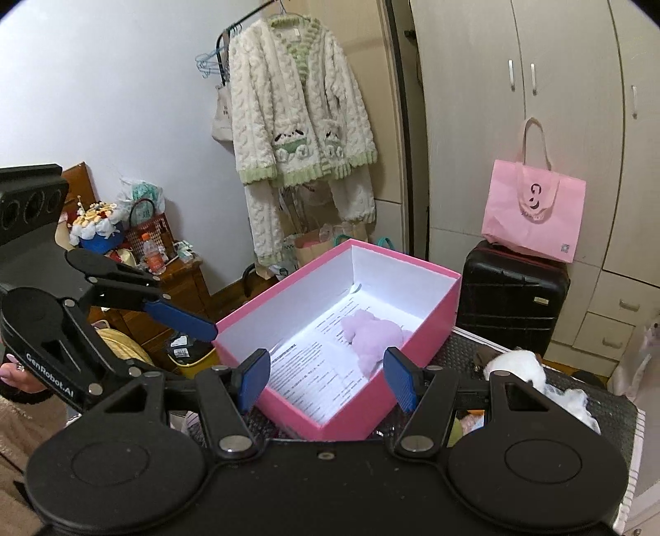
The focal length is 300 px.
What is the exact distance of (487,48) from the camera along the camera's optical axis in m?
0.632

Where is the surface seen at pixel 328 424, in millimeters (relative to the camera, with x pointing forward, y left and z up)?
(245, -3, -118)

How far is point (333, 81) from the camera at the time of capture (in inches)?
37.53

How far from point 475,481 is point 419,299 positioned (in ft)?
1.454

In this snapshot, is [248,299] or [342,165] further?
[248,299]

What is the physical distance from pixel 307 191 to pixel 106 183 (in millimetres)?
989

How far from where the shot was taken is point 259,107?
2.769 feet

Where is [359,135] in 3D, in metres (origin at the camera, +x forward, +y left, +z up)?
(1.060, -0.131, 0.574)

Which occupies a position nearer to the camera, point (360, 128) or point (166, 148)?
point (360, 128)

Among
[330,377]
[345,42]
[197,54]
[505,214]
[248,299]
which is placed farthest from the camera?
[248,299]

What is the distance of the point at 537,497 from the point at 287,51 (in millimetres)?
1159

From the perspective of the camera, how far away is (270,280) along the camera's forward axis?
70.81 inches

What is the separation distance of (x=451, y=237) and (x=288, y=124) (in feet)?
2.346

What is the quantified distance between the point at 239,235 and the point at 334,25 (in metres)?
1.196

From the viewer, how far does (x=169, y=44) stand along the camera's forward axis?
96.3 centimetres

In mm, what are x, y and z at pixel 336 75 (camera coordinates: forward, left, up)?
(944, -41, 781)

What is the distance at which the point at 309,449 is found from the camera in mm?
56

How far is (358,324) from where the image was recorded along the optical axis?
45.5 cm

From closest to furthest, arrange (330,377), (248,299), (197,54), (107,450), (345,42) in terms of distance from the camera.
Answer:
(107,450) < (330,377) < (345,42) < (197,54) < (248,299)

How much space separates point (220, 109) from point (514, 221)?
4.437 ft

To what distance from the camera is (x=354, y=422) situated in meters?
0.286

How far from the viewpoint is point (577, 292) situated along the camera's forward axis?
840mm
